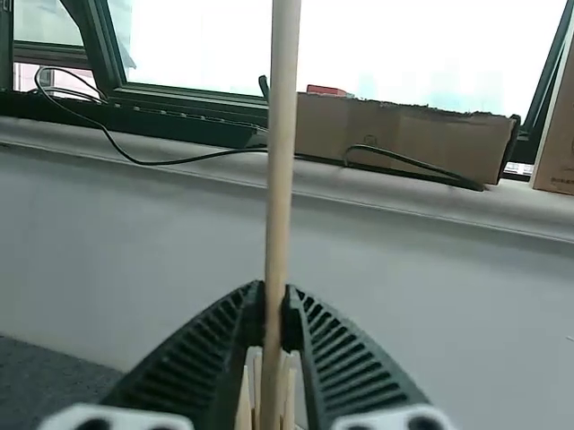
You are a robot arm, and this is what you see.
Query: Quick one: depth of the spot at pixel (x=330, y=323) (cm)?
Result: Roughly 10.6 centimetres.
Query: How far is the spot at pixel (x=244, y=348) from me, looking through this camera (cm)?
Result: Roughly 10.6 centimetres from the viewpoint.
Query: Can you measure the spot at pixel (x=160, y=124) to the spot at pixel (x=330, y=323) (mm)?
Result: It comes to 304 millimetres.
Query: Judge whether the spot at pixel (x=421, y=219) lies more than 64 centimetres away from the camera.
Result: no
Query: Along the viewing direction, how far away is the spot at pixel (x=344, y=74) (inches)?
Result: 26.5 inches.
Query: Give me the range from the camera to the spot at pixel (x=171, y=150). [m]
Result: Looks like 0.348 metres.
